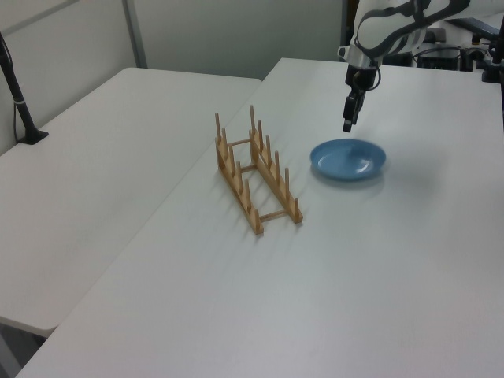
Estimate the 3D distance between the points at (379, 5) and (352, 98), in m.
0.229
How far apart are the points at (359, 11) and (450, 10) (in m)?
0.267
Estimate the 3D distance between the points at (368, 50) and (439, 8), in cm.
17.2
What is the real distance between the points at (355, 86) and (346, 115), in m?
0.078
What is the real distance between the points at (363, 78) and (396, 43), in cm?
17.3
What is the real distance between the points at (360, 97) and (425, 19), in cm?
31.1
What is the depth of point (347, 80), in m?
1.259
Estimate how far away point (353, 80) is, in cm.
124.3
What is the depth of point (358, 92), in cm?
125.0
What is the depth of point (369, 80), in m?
1.239
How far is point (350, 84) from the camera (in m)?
1.252
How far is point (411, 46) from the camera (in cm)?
112.2
